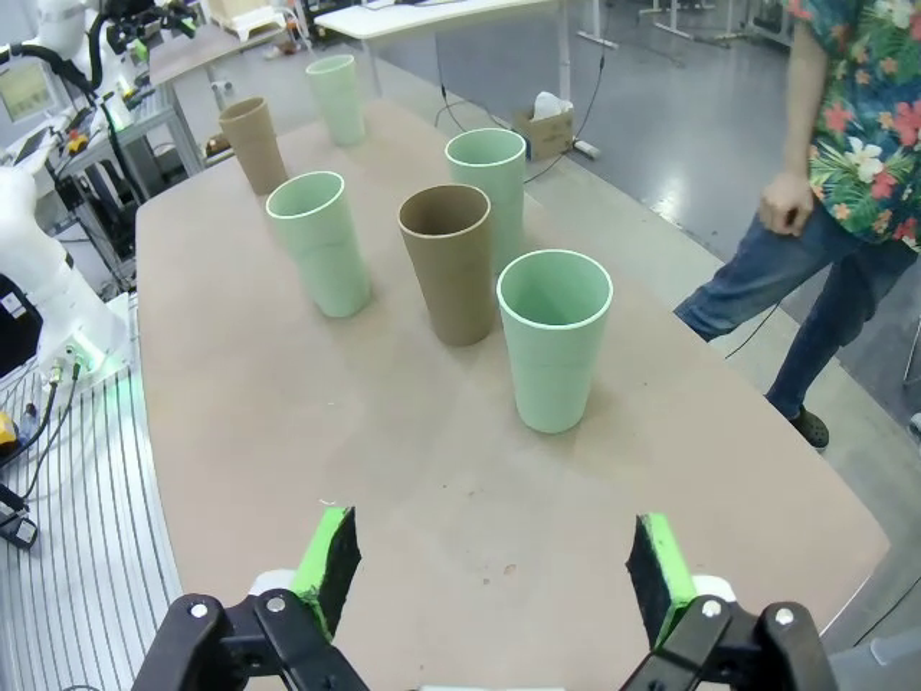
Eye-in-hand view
What distance separates the mint cup located at (554, 294) from the camera?
Answer: roughly 43.3 centimetres
How far is the tan cup located at (248, 128) to the mint cup located at (554, 294)?
Answer: roughly 60.9 centimetres
In the real world, how wide is the mint cup located at (554, 294)?
Answer: roughly 7.4 centimetres
